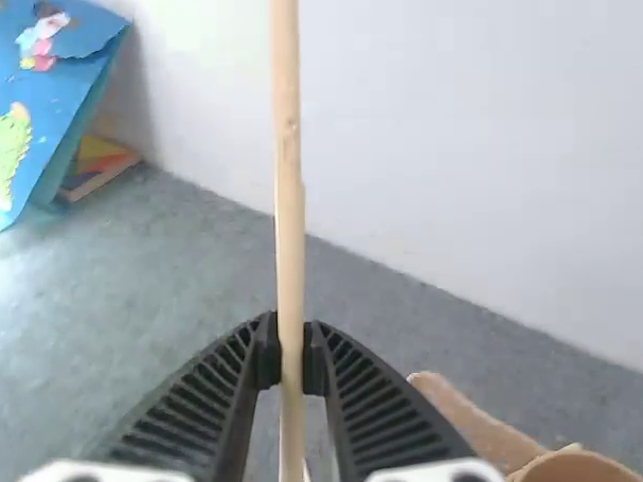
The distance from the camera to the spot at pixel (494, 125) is 41 centimeters.
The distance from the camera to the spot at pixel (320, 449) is 38 centimeters.
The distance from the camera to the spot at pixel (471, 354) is 45 centimeters.
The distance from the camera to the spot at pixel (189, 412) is 9 centimeters.
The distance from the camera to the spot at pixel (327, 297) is 49 centimeters.
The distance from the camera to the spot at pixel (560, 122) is 38 centimeters.
